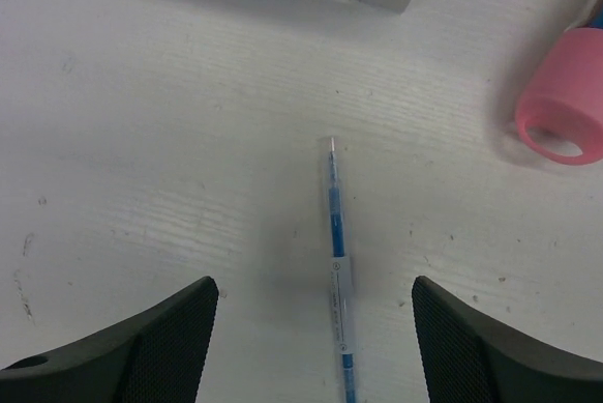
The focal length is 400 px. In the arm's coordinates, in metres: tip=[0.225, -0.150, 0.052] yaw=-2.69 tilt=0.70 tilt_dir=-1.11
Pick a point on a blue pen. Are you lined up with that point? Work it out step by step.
Blue pen: at (337, 301)
Where the gripper would land if it went straight down: (313, 277)
Gap right in the picture ≈ 0.012 m
Gap up in the picture ≈ -0.011 m
Picture right, in the arm's axes = (cos(yaw), sin(yaw)) = (cos(-2.69), sin(-2.69)) = (-0.900, -0.436)
Picture up, in the arm's axes = (-sin(yaw), cos(yaw)) = (0.436, -0.900)
Move = gap right × picture right + gap up × picture up = 0.012 × (-0.900, -0.436) + (-0.011) × (0.436, -0.900) = (-0.016, 0.005) m
New position = tip + move = (0.225, -0.150) + (-0.016, 0.005) = (0.209, -0.145) m
Distance to move = √((-0.016)² + 0.005²) = 0.017 m
Lined up (within 0.02 m)? 0.017 < 0.02, so yes
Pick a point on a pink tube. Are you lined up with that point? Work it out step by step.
Pink tube: at (589, 93)
Where the gripper would land if it went straight down: (313, 277)
Gap right in the picture ≈ 0.100 m
Gap up in the picture ≈ 0.078 m
Picture right, in the arm's axes = (cos(yaw), sin(yaw)) = (cos(-2.69), sin(-2.69)) = (-0.900, -0.436)
Picture up, in the arm's axes = (-sin(yaw), cos(yaw)) = (0.436, -0.900)
Move = gap right × picture right + gap up × picture up = 0.100 × (-0.900, -0.436) + 0.078 × (0.436, -0.900) = (-0.056, -0.114) m
New position = tip + move = (0.225, -0.150) + (-0.056, -0.114) = (0.169, -0.264) m
Distance to move = √((-0.056)² + (-0.114)²) = 0.127 m
Lined up (within 0.02 m)? 0.127 ≥ 0.02, so no
